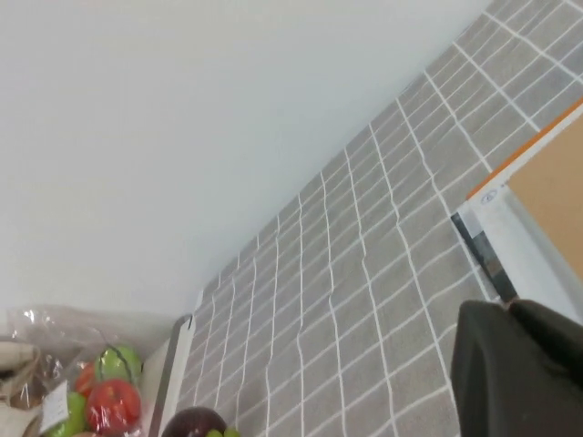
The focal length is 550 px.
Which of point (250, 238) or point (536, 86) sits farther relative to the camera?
point (250, 238)

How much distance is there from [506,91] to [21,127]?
24.44 inches

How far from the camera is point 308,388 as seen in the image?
1.703 ft

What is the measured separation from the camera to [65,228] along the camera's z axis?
2.811 ft

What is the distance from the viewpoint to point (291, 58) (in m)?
0.751

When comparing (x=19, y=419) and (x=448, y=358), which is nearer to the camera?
(x=448, y=358)

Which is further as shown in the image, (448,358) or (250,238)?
(250,238)

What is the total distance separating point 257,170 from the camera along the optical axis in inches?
32.89

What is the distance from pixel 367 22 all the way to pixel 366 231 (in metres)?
0.303

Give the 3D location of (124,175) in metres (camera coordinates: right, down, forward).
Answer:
(-0.248, -0.072, 0.818)

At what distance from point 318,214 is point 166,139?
243mm

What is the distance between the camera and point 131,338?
3.197ft

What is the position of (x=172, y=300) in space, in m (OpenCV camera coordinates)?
(-0.206, 0.131, 0.950)

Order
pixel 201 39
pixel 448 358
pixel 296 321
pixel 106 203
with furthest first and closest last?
pixel 106 203, pixel 201 39, pixel 296 321, pixel 448 358

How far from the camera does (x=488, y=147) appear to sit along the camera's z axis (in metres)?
0.522

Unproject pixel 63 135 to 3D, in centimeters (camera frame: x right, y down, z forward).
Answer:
(-31.9, -12.4, 77.7)

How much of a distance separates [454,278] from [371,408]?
121 mm

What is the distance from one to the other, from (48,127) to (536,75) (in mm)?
615

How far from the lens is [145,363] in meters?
0.974

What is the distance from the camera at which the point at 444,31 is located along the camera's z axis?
2.475 ft

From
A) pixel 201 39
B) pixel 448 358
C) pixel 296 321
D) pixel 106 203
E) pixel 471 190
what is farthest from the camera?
pixel 106 203

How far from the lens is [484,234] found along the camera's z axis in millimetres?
436

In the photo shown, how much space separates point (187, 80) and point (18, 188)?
0.299 meters
